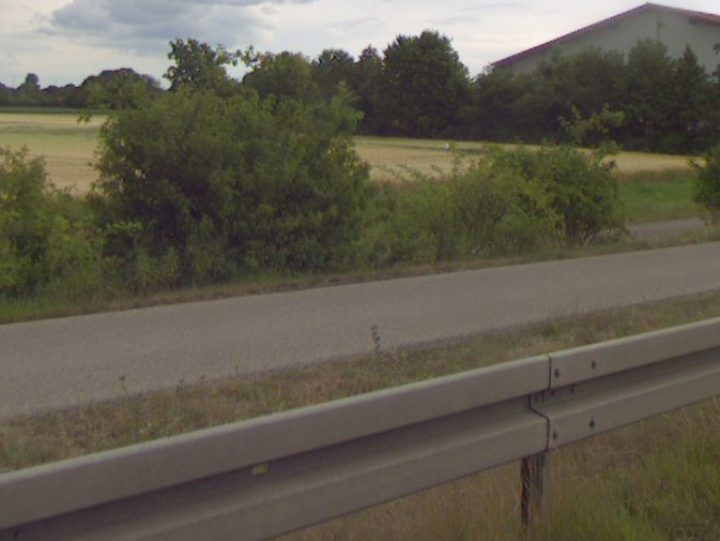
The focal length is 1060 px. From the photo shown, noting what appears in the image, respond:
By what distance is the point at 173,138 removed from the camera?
11.4 metres

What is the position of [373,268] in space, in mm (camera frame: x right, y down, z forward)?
(144, -30, 11885)

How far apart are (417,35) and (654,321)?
223 ft

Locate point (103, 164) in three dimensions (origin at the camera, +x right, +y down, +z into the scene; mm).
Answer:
(-2788, -1089, 11283)

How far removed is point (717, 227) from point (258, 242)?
9.36m

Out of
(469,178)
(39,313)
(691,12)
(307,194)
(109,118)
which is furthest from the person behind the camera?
(691,12)

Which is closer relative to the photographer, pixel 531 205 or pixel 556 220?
pixel 556 220

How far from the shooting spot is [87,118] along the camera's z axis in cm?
1159

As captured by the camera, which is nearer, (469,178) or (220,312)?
(220,312)

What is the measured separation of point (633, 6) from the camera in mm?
77643

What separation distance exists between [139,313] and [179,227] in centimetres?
295

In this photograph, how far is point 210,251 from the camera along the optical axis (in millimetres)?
10820

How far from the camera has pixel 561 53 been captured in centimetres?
7163

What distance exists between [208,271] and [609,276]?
4336 millimetres

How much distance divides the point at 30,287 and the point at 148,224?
2.05m

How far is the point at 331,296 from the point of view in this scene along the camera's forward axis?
9.87 metres

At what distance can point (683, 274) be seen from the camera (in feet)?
40.0

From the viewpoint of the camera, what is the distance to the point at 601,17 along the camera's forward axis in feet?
260

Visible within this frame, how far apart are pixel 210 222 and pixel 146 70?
2.05 meters

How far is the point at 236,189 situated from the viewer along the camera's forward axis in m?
11.6

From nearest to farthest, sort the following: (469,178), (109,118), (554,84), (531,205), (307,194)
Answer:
(109,118), (307,194), (469,178), (531,205), (554,84)

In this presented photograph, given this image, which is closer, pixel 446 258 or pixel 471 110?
pixel 446 258

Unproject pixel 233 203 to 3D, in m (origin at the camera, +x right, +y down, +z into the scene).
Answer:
(-1.32, -0.67, 11.05)
